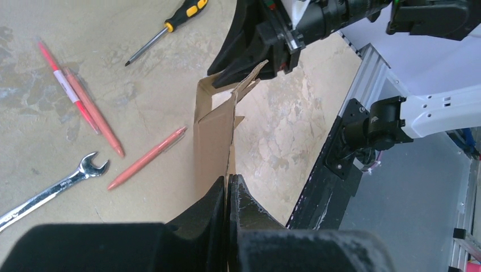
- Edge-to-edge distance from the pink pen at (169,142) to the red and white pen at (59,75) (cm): 6.3
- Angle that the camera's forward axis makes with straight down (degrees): 28
